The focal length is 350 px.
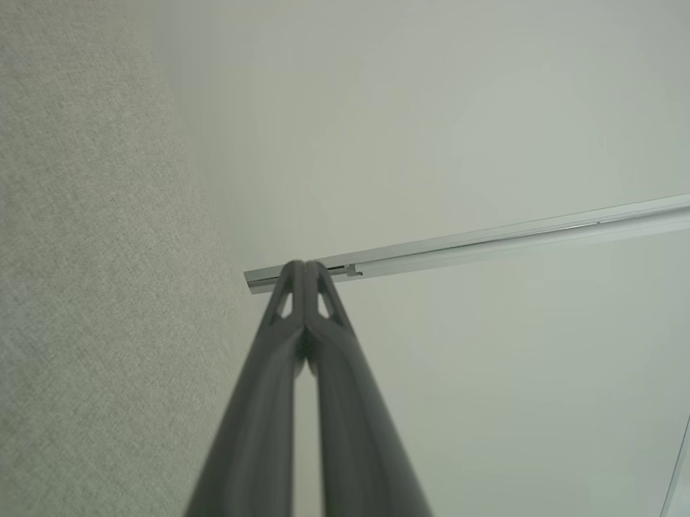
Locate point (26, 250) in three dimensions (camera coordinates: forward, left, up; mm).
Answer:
(149, 148, 3)

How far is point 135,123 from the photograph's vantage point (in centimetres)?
25.2

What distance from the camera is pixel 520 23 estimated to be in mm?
580

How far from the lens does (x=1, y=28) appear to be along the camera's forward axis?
0.497 ft

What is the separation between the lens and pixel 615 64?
611mm

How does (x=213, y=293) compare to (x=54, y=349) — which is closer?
(x=54, y=349)

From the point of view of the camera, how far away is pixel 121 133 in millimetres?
231

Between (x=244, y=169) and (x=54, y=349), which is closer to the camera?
(x=54, y=349)

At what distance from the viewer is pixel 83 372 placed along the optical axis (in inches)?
6.63

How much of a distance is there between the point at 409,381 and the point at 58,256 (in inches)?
32.96

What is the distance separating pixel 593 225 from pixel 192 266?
767 mm

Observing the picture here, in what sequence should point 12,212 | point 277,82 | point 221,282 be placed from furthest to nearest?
point 277,82, point 221,282, point 12,212

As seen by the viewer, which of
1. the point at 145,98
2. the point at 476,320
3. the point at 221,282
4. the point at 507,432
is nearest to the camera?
the point at 145,98

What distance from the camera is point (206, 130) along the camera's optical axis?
0.629 meters

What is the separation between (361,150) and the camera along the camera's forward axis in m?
0.654

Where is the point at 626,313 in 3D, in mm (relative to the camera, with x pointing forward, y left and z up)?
(817, -618, -121)

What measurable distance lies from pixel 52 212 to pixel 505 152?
27.23 inches

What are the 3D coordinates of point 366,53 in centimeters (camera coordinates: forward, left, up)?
(58.9, -3.7, 34.7)

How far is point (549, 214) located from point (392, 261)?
31.8 cm

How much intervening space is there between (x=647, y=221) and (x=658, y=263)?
10.9 centimetres

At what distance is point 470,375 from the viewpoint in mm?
881

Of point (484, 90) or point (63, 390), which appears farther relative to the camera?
point (484, 90)

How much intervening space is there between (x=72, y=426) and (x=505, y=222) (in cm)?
74.0
